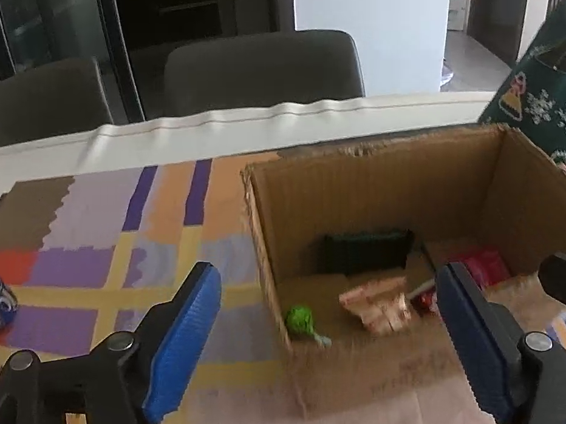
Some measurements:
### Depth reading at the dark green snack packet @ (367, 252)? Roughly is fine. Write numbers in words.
thirty-three centimetres

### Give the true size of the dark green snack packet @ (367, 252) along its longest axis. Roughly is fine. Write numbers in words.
nine centimetres

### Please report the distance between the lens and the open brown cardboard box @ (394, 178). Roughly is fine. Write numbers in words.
thirty centimetres

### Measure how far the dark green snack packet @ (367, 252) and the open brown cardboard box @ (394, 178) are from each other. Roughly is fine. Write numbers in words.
eight centimetres

